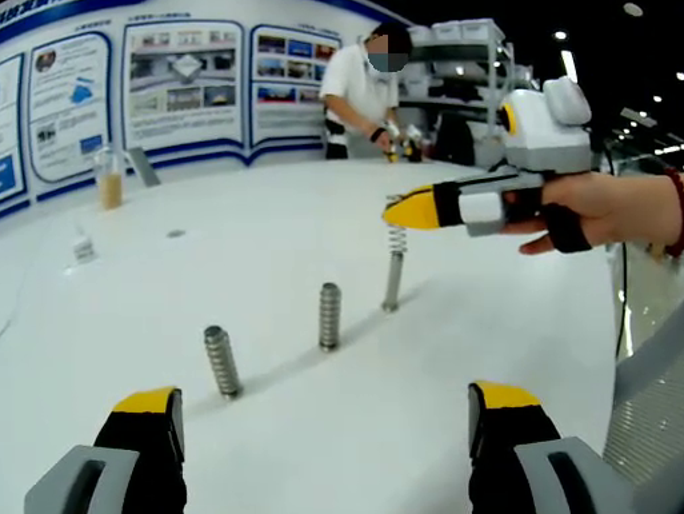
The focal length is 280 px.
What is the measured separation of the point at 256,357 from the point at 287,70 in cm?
252.9

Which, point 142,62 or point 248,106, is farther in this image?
point 248,106

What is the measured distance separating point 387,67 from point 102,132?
74.19 inches

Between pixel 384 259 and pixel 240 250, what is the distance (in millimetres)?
200

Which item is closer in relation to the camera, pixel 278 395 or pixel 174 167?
pixel 278 395

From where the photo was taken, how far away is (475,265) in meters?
0.372

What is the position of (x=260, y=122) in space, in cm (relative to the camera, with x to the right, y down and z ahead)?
(-66.3, -113.0, 210.5)

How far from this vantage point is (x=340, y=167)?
44.86 inches

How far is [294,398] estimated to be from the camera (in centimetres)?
17.5

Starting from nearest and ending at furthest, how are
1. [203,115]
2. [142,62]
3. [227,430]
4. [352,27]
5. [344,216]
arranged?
[227,430] < [344,216] < [142,62] < [203,115] < [352,27]

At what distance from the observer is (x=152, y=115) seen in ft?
4.908

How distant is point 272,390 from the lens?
0.588ft

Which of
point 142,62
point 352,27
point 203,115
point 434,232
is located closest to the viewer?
point 434,232

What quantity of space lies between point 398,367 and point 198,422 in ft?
0.495

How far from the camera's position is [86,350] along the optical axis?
0.172m

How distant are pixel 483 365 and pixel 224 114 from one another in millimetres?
2300

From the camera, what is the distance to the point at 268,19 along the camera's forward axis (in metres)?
1.697

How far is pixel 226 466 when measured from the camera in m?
0.120

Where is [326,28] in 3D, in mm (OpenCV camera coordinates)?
(-104, -2190, 2068)

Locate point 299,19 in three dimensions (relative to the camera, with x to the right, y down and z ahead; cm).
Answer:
(-33.3, -214.0, 186.2)

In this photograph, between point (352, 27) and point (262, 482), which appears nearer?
point (262, 482)

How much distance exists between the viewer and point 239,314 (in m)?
0.253

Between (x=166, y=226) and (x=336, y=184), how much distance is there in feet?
1.596
